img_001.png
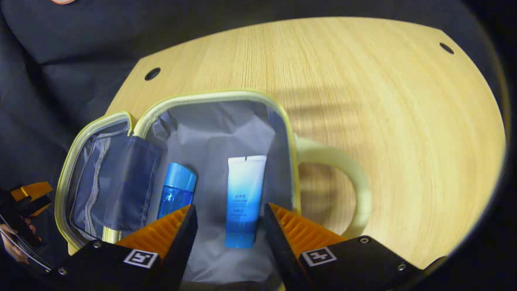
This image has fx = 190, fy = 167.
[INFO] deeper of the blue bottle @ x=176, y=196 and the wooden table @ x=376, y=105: The wooden table
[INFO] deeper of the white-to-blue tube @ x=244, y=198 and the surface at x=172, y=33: The surface at x=172, y=33
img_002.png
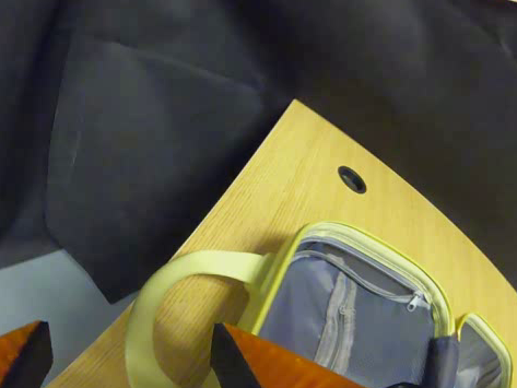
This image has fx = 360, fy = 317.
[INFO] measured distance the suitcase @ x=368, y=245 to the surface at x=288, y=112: 14.9 inches
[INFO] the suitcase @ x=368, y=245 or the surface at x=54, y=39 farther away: The surface at x=54, y=39
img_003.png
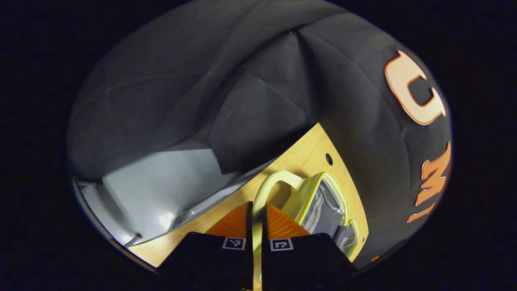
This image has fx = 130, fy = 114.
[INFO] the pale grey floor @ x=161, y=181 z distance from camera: 26.1 inches
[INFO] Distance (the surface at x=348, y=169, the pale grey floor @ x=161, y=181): 45.4 inches
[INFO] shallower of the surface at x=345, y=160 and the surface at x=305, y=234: The surface at x=305, y=234
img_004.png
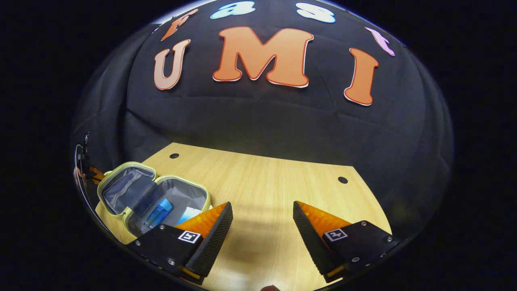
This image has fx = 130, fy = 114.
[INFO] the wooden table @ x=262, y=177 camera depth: 19.6 inches
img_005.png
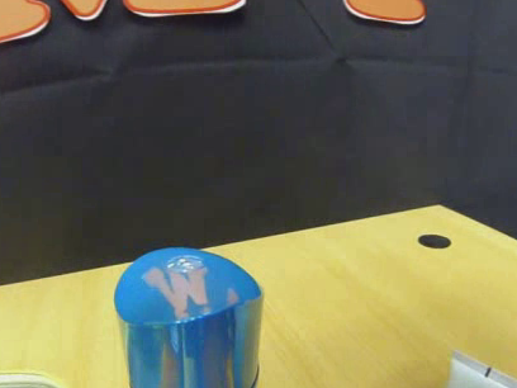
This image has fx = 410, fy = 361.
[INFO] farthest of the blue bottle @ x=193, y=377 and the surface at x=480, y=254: The surface at x=480, y=254
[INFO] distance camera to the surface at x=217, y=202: 24.7 inches
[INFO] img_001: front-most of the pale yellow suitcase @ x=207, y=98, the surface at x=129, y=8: The pale yellow suitcase @ x=207, y=98
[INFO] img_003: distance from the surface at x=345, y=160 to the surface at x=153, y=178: 46.1 inches
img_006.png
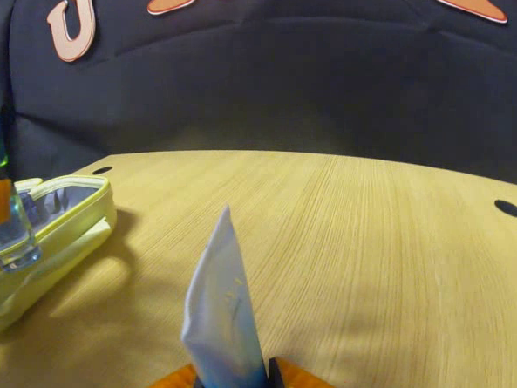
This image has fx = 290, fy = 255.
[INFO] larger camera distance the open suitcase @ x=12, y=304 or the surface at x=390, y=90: The surface at x=390, y=90
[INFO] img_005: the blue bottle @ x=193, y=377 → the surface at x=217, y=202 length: 21.6 inches
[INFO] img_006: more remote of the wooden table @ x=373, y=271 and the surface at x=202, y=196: The surface at x=202, y=196
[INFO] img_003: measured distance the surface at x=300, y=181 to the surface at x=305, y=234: 6.2 inches
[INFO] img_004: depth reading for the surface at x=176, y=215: 10.7 inches
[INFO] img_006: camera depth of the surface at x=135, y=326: 7.6 inches
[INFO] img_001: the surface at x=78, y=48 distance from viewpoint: 12.6 inches
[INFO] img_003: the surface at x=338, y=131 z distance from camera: 20.7 inches
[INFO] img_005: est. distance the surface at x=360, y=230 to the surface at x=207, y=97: 14.4 inches
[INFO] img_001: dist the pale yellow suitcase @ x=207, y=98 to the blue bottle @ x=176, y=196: 5.6 inches
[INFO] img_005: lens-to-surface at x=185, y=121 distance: 22.0 inches
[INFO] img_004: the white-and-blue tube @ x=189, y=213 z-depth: 11.4 inches
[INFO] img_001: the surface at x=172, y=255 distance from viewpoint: 3.1 inches
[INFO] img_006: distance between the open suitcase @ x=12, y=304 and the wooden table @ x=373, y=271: 13.5 inches
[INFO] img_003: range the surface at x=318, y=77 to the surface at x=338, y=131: 11.6 inches
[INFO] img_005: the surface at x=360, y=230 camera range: 27.5 inches
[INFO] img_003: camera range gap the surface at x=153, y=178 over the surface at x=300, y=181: 16.3 inches
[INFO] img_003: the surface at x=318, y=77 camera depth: 17.2 inches
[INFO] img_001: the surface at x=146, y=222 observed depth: 8.1 inches
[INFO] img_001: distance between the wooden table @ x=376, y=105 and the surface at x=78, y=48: 32.7 inches
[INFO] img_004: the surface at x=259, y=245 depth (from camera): 9.5 inches
